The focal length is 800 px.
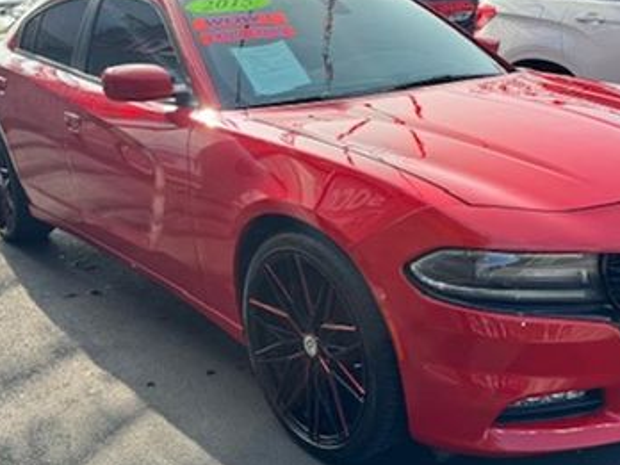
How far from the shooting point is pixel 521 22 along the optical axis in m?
5.72

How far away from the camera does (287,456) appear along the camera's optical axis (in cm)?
272

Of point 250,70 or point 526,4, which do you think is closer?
point 250,70

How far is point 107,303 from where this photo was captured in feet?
13.4

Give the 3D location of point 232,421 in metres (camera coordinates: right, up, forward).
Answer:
(-0.28, -0.69, 2.97)

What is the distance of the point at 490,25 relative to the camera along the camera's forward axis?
5.90 metres

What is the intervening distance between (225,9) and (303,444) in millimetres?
1773

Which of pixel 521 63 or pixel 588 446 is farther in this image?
pixel 521 63

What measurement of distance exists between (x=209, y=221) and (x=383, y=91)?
2.77 ft

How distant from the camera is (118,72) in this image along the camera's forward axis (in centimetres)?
299

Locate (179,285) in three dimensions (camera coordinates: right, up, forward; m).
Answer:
(-0.54, -0.22, 3.35)

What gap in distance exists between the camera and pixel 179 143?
3.06 m

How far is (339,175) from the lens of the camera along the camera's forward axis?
7.86 ft

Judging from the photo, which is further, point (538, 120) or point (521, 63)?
point (521, 63)

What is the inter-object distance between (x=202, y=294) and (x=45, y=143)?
1480 mm

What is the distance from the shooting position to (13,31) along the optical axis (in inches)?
188

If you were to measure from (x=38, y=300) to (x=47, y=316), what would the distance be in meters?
0.23

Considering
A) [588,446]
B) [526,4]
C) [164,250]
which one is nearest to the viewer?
[588,446]

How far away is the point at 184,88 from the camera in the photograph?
309 cm

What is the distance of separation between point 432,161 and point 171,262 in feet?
4.49

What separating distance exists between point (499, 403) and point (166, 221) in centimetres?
164

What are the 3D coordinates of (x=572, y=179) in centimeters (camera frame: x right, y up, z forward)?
(76, 15, 226)

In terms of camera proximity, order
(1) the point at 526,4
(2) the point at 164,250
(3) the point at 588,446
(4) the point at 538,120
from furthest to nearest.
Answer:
(1) the point at 526,4 → (2) the point at 164,250 → (4) the point at 538,120 → (3) the point at 588,446
